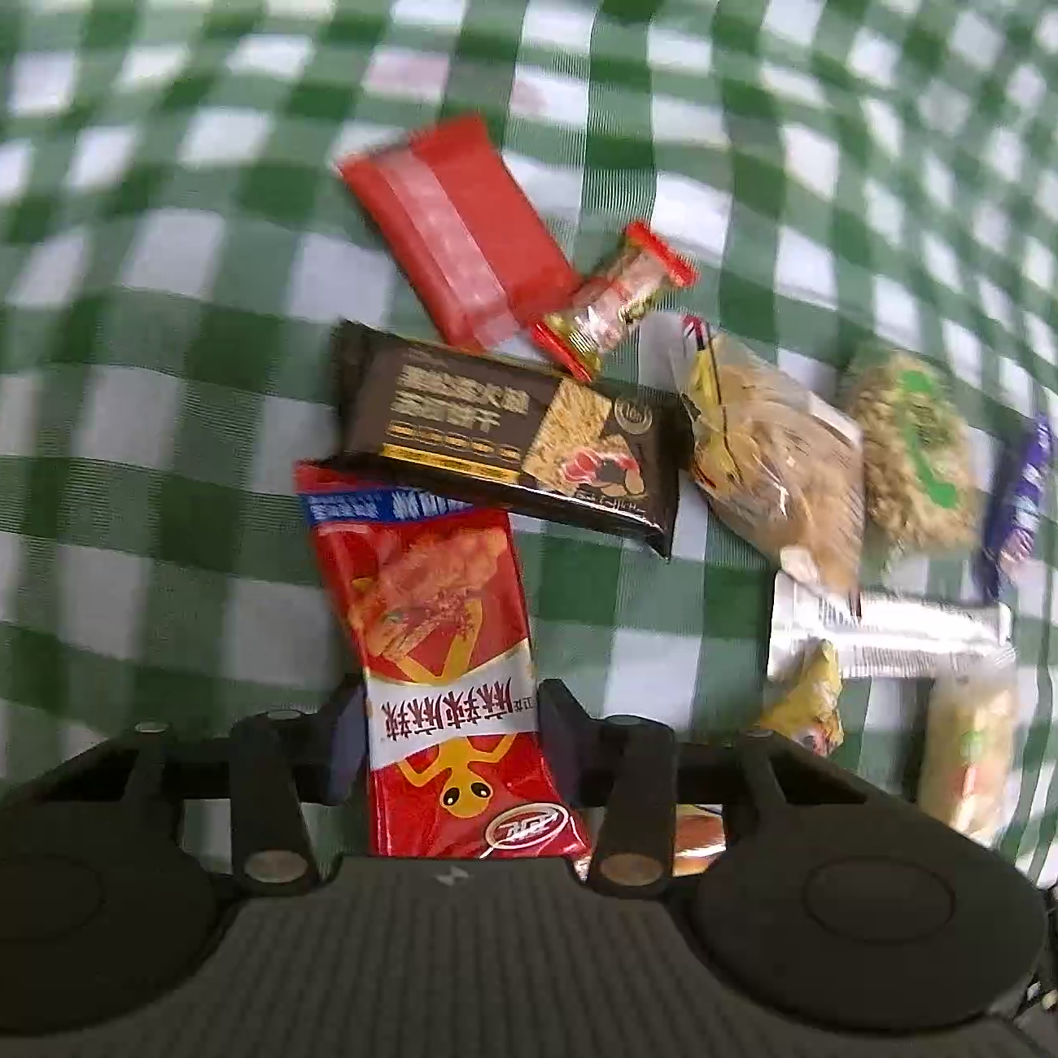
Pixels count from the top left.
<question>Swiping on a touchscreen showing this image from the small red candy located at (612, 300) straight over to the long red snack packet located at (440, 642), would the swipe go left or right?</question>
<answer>left</answer>
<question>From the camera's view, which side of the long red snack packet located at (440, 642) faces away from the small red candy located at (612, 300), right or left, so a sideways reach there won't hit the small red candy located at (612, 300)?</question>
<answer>left</answer>
